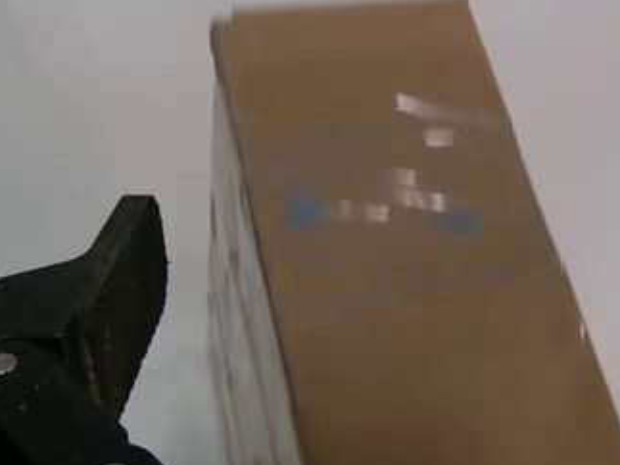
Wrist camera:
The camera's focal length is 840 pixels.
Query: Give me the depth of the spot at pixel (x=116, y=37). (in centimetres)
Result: 40.0
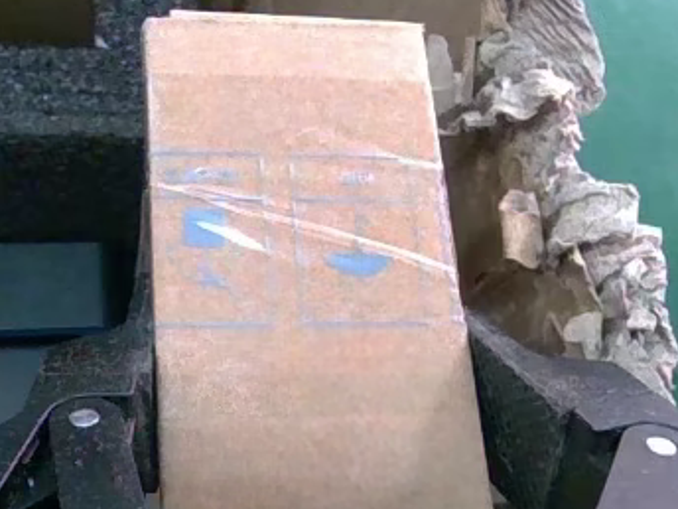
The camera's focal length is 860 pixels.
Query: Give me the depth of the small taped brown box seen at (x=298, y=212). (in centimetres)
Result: 14.5
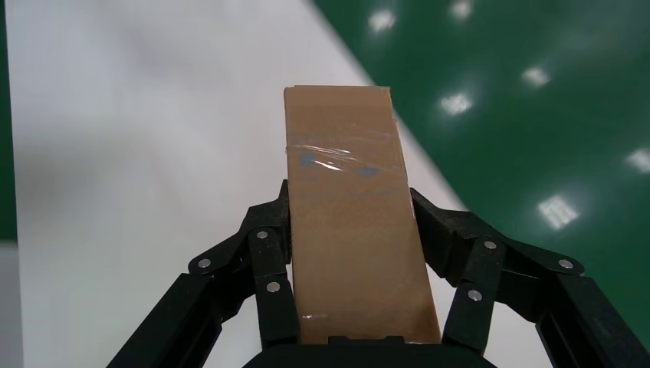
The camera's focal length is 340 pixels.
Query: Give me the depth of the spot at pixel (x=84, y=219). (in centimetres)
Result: 42.6
